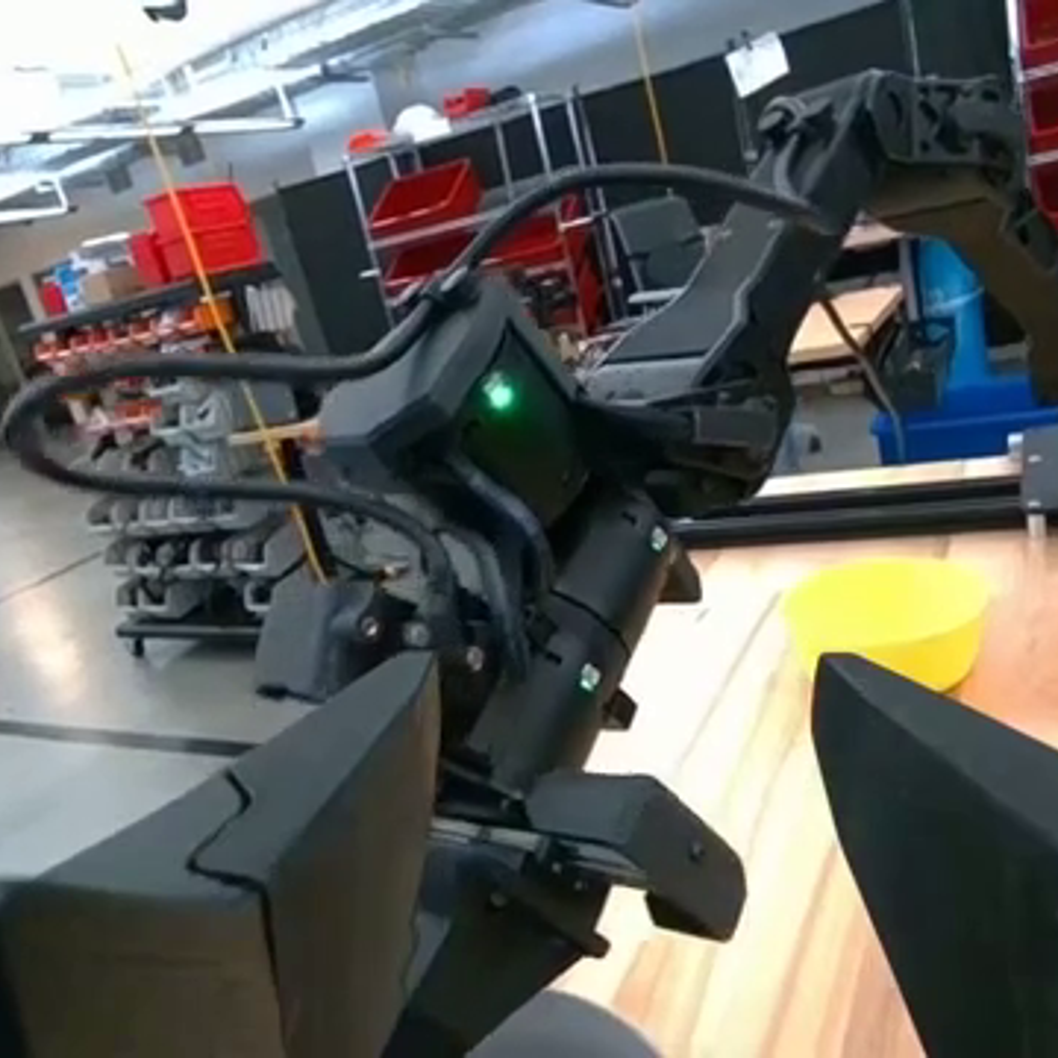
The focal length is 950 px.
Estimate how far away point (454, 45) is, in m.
5.454
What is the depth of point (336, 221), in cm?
560.4
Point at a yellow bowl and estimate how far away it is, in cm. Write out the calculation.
Position in the image: (894, 612)
Edge pixels: (786, 602), (981, 632)
Apparent span = √((981 - 786)² + (632 - 602)²) = 197 px
Physical span ≈ 11.9 cm
Depth = focal length × physical span / apparent span = 950 × 11.9 / 197 = 57.4 cm
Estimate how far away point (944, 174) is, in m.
0.467
